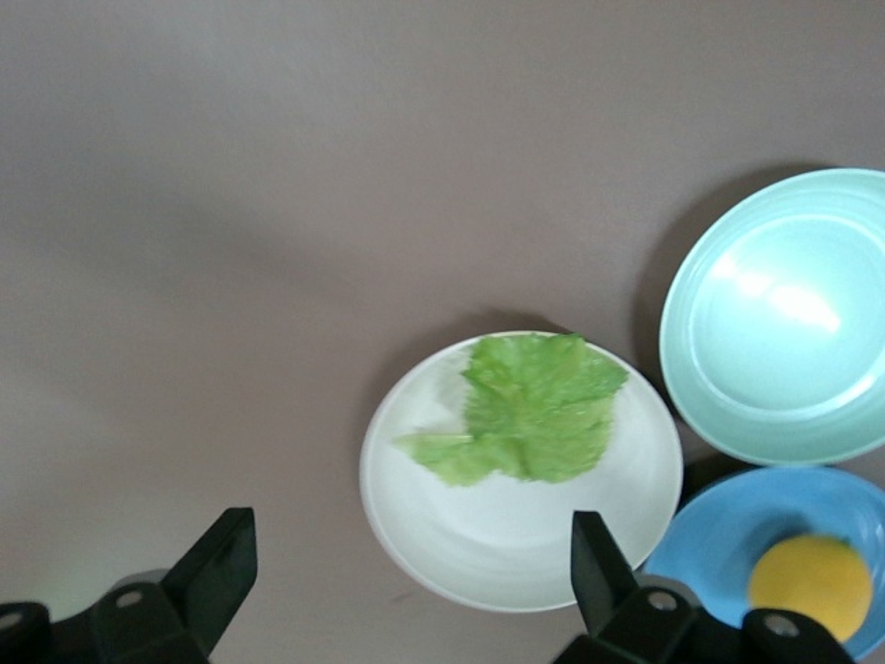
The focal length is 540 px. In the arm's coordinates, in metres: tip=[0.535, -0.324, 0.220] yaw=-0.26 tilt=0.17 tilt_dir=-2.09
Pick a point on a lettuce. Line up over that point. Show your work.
Lettuce: at (542, 393)
Spot straight below the gripper: (444, 357)
Error right in the picture ≈ 0.065 m
Error up in the picture ≈ -0.024 m
Picture right, in the arm's axes = (cos(yaw), sin(yaw)) = (cos(-0.26), sin(-0.26)) = (0.966, -0.257)
Picture up, in the arm's axes = (-sin(yaw), cos(yaw)) = (0.257, 0.966)
Move = error right · picture right + error up · picture up = 0.065 · (0.966, -0.257) + (-0.024) · (0.257, 0.966) = (0.057, -0.040) m
New position = tip + move = (0.535, -0.324) + (0.057, -0.040) = (0.592, -0.364) m
Distance to move = √(0.057² + (-0.040)²) = 0.070 m
Already lined up (within 0.02 m)? 0.070 ≥ 0.02, so no
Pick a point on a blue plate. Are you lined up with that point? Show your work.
Blue plate: at (772, 324)
Spot straight below the gripper: (444, 357)
Error right in the picture ≈ 0.222 m
Error up in the picture ≈ 0.018 m
Picture right, in the arm's axes = (cos(yaw), sin(yaw)) = (cos(-0.26), sin(-0.26)) = (0.966, -0.257)
Picture up, in the arm's axes = (-sin(yaw), cos(yaw)) = (0.257, 0.966)
Move = error right · picture right + error up · picture up = 0.222 · (0.966, -0.257) + 0.018 · (0.257, 0.966) = (0.219, -0.040) m
New position = tip + move = (0.535, -0.324) + (0.219, -0.040) = (0.754, -0.364) m
Distance to move = √(0.219² + (-0.040)²) = 0.223 m
Lined up (within 0.02 m)? 0.223 ≥ 0.02, so no
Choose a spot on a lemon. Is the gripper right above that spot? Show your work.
Lemon: at (812, 574)
Spot straight below the gripper: (444, 357)
Error right in the picture ≈ 0.249 m
Error up in the picture ≈ -0.148 m
Picture right, in the arm's axes = (cos(yaw), sin(yaw)) = (cos(-0.26), sin(-0.26)) = (0.966, -0.257)
Picture up, in the arm's axes = (-sin(yaw), cos(yaw)) = (0.257, 0.966)
Move = error right · picture right + error up · picture up = 0.249 · (0.966, -0.257) + (-0.148) · (0.257, 0.966) = (0.202, -0.207) m
New position = tip + move = (0.535, -0.324) + (0.202, -0.207) = (0.737, -0.531) m
Distance to move = √(0.202² + (-0.207)²) = 0.289 m
Lined up (within 0.02 m)? 0.289 ≥ 0.02, so no
